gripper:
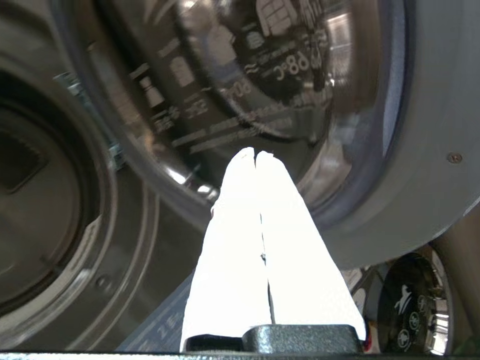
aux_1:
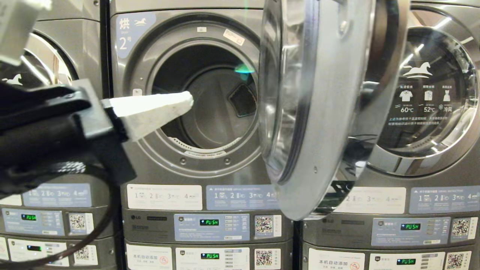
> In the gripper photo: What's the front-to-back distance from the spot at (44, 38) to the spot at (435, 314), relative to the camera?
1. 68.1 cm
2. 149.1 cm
1. 68.1 cm
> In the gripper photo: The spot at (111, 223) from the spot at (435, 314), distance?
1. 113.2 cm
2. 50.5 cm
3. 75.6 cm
1. 113.2 cm
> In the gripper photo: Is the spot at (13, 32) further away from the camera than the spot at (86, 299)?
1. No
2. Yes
1. No
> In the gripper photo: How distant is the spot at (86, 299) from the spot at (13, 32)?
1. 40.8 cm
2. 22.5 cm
1. 40.8 cm
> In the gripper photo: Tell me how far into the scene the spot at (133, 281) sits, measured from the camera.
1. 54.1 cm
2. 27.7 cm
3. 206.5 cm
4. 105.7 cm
1. 54.1 cm
